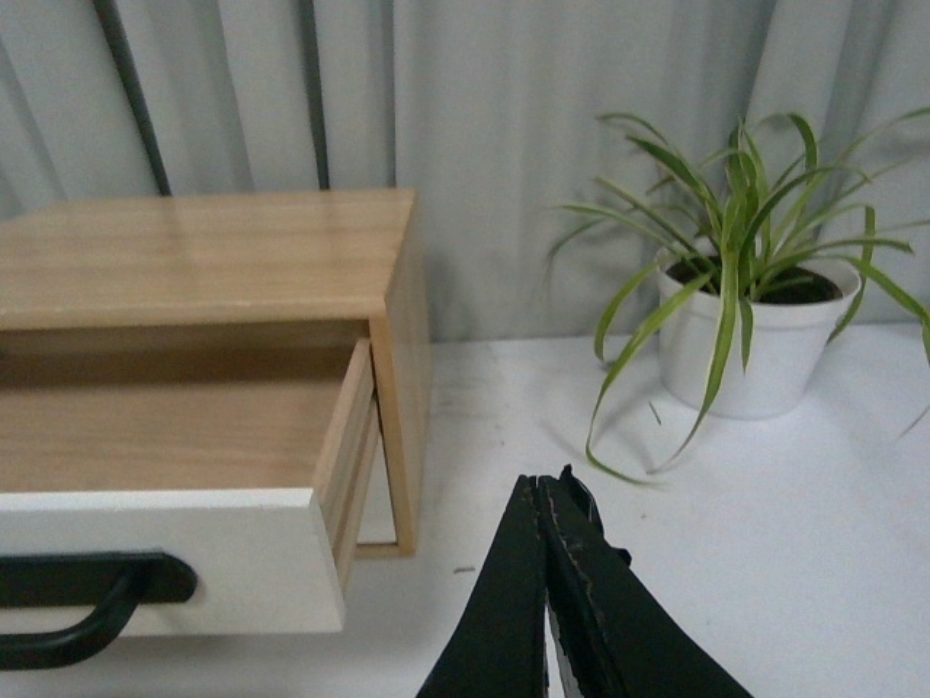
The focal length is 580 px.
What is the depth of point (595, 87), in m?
0.57
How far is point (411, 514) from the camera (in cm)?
41.4
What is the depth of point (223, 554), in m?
0.22
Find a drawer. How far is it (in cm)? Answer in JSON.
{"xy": [224, 457], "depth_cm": 34.1}
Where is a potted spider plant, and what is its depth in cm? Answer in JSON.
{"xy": [773, 313], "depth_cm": 49.3}
